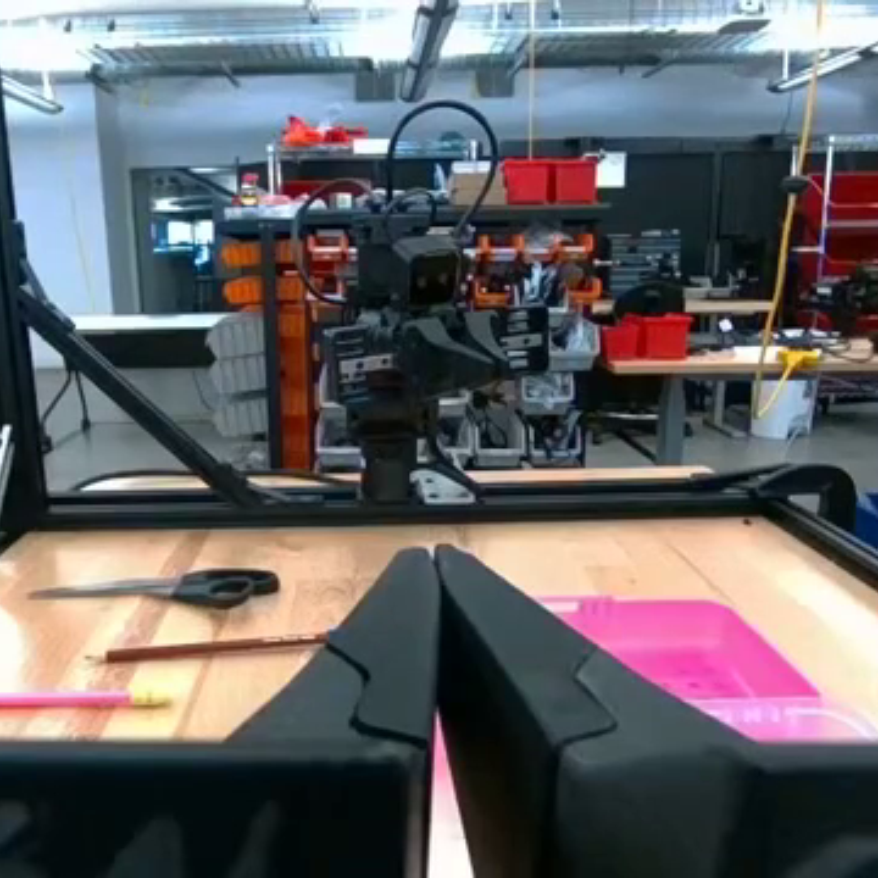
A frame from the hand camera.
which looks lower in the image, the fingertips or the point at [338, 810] the point at [338, 810]
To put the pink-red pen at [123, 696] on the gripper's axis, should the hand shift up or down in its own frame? down
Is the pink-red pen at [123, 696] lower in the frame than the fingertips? yes
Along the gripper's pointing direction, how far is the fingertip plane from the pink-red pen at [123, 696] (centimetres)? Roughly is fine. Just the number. 28
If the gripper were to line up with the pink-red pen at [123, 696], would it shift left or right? left
